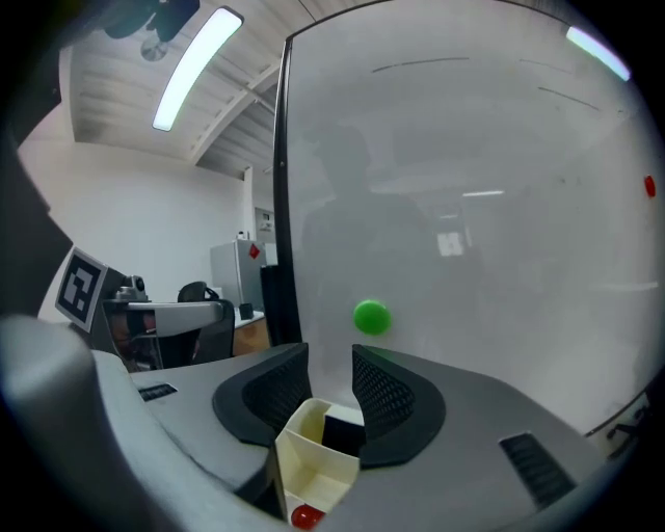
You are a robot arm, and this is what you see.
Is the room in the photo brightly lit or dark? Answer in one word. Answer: Bright
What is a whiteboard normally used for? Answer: Writing and drawing with markers
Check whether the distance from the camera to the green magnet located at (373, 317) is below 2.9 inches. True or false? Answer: False
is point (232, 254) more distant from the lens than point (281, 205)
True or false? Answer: True
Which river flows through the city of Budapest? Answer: The Danube flows through Budapest.
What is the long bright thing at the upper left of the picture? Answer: It is a ceiling light.
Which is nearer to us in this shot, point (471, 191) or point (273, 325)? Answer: point (471, 191)
